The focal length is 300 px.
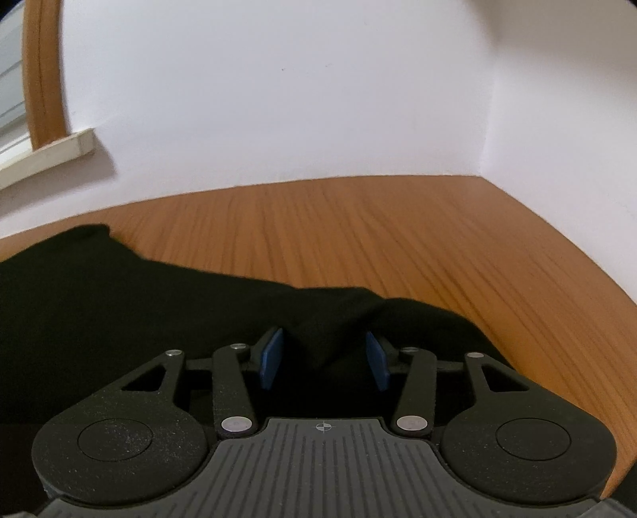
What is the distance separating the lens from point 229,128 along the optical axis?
378 mm

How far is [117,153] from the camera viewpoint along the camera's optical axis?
0.33 m

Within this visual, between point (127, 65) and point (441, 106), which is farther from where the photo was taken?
point (441, 106)

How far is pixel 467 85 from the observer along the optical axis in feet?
1.23

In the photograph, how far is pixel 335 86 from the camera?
36.7 centimetres

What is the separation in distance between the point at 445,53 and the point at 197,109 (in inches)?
15.37

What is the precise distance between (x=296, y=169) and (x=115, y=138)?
0.28 m

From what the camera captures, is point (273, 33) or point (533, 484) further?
point (273, 33)

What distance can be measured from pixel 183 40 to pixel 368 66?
0.27 m

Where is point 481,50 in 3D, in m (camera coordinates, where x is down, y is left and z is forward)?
(-0.363, -0.257, 0.333)

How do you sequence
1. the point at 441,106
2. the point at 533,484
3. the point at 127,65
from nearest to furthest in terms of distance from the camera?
1. the point at 533,484
2. the point at 127,65
3. the point at 441,106

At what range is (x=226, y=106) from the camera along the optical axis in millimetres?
359

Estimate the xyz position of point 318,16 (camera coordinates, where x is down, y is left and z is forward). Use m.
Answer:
(-0.353, 0.009, 0.298)

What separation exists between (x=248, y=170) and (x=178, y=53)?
0.713 ft

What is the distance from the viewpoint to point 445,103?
0.40 meters

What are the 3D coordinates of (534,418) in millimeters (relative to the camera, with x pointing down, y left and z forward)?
(35, -50, 52)

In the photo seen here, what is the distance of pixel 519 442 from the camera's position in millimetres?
46

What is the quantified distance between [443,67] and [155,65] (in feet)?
1.42

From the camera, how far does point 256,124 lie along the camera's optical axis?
0.38 metres

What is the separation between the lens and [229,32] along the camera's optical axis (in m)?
0.29

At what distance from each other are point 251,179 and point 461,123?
1.185 ft

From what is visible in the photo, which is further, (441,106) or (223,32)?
(441,106)

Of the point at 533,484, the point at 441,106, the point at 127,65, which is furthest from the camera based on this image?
the point at 441,106
